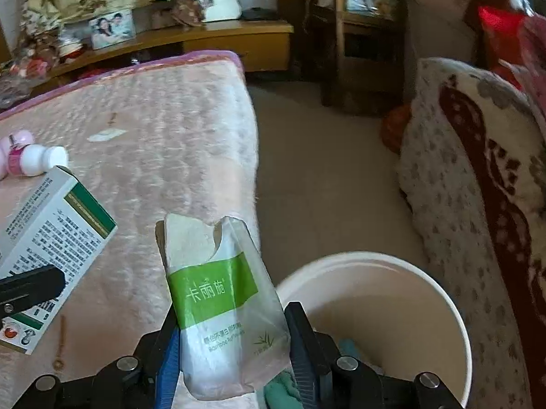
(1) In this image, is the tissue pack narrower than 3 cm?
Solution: nope
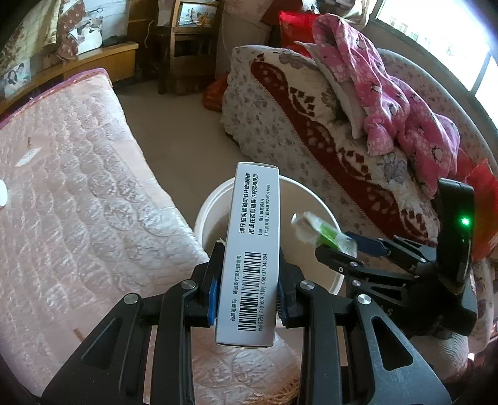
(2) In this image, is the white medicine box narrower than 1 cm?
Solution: nope
